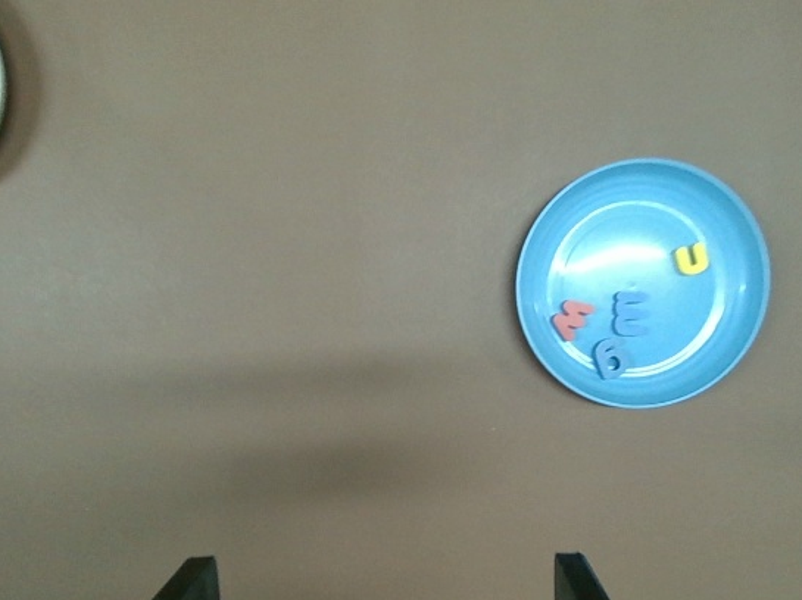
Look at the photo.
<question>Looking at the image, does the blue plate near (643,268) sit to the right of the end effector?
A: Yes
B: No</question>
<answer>A</answer>
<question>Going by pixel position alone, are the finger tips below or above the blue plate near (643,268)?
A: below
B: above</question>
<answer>A</answer>
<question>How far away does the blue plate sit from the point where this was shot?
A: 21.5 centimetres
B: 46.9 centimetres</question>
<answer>B</answer>
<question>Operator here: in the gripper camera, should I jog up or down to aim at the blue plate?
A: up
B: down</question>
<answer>A</answer>
